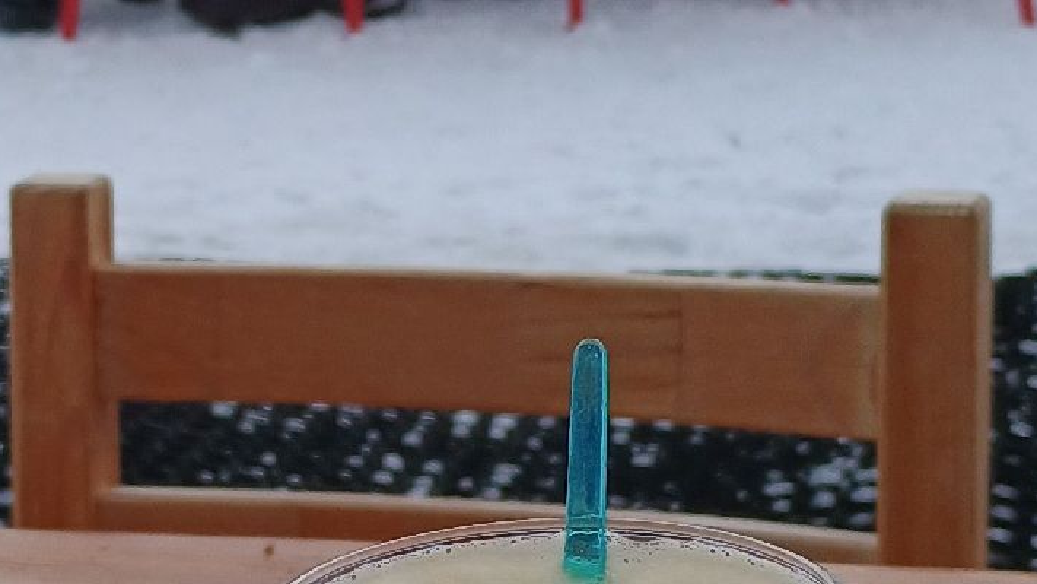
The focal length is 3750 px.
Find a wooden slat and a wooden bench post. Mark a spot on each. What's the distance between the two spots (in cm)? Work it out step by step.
Wooden slat: at (498, 342), depth: about 170.6 cm
Wooden bench post: at (935, 383), depth: about 161.5 cm
Difference in the image plane: about 18.0 cm
Depth difference = 170.6 - 161.5 = 9.1 cm
Total distance = sqrt(difference in the image plane^2 + depth difference^2) = sqrt(18.0^2 + 9.1^2) = 20.2 cm
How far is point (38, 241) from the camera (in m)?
1.733
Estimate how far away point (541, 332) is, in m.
1.692
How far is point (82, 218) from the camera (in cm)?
172.3
